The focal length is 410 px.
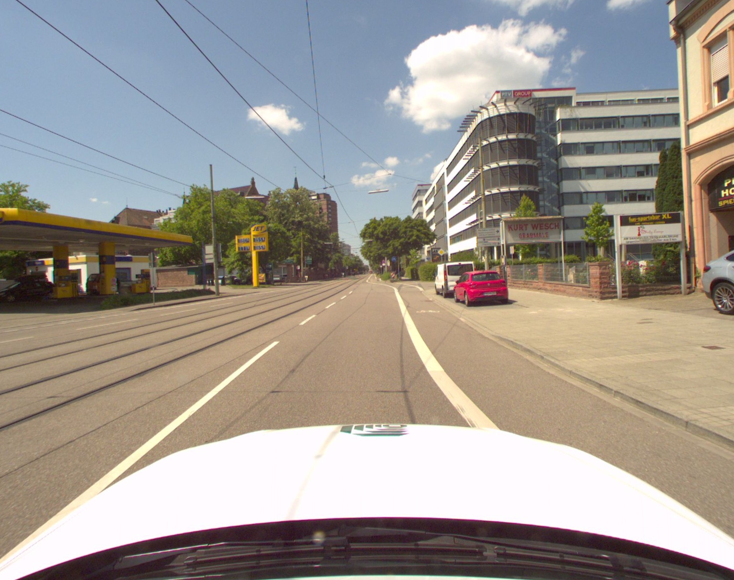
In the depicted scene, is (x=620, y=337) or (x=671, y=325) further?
(x=671, y=325)

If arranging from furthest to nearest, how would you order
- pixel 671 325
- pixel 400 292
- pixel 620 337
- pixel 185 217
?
1. pixel 185 217
2. pixel 400 292
3. pixel 671 325
4. pixel 620 337

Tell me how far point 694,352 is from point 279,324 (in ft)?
32.6

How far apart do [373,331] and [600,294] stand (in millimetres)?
8818

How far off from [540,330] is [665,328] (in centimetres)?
235

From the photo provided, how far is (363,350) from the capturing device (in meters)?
8.11

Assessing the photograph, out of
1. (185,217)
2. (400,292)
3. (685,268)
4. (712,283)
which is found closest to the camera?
(712,283)

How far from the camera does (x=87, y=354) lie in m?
8.81

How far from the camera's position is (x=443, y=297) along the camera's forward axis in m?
23.6

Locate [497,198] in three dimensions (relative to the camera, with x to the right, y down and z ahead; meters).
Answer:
(15.78, -10.92, 48.82)

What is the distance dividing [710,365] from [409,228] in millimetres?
49350

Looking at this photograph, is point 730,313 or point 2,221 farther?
point 2,221

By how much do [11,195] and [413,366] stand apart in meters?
76.1

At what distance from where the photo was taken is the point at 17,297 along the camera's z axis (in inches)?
1286

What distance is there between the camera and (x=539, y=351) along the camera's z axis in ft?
23.6

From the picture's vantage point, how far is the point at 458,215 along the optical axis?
65993 millimetres

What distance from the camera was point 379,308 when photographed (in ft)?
58.8

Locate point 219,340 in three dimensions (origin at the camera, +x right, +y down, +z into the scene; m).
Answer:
(-3.60, 1.21, 10.03)

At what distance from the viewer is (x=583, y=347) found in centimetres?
714

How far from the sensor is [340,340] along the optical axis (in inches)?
361

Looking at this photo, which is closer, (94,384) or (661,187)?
(94,384)

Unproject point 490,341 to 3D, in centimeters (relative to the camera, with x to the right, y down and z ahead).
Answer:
(266, 109, 887)

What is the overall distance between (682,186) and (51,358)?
19.4m
